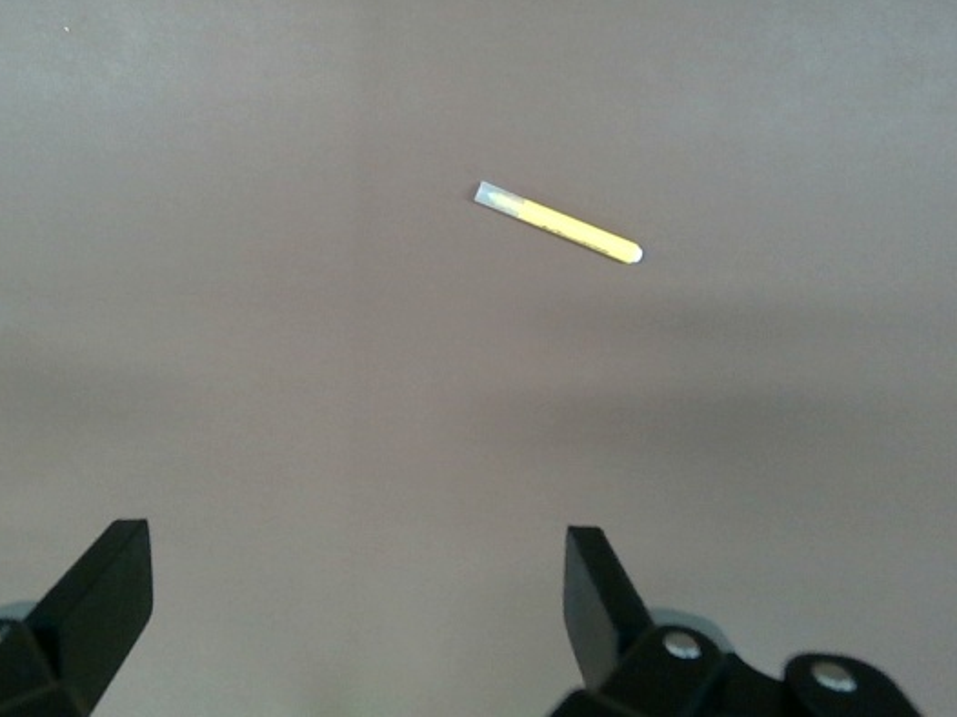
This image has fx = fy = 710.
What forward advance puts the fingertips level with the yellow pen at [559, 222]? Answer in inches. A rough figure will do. 14 inches
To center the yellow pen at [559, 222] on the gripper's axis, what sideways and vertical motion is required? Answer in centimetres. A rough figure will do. Right by 12 centimetres and up by 6 centimetres
